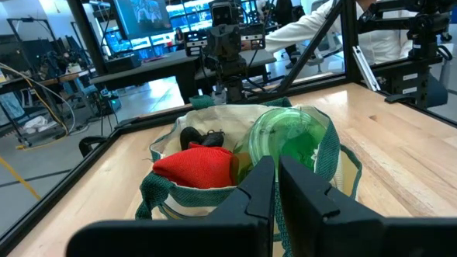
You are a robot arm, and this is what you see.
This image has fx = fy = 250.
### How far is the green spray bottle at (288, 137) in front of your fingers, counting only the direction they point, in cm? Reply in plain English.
The along-axis distance from the fingertips to the green spray bottle at (288, 137) works out to 7.1 centimetres.

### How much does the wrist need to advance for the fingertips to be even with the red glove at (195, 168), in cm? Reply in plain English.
The fingertips would draw level with the red glove at (195, 168) after a forward move of 7.2 centimetres.

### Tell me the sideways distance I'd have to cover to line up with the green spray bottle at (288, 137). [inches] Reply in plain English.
The lateral shift required before the jaws line up with the green spray bottle at (288, 137) is 0.7 inches to the right.

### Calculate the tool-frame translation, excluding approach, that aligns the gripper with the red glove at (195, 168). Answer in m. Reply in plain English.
The sideways and vertical offset from the gripper's axis to the red glove at (195, 168) is 0.052 metres to the left and 0.046 metres down.

